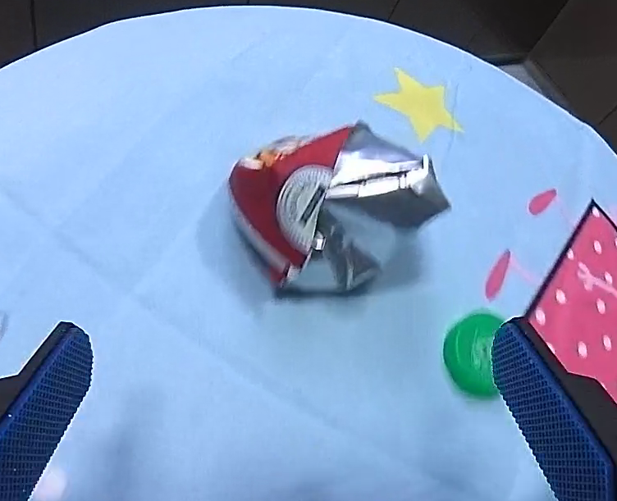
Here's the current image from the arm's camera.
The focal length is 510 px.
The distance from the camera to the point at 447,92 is 11.1 in.
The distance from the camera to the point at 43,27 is 22.7 in.
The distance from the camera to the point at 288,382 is 7.0 in.
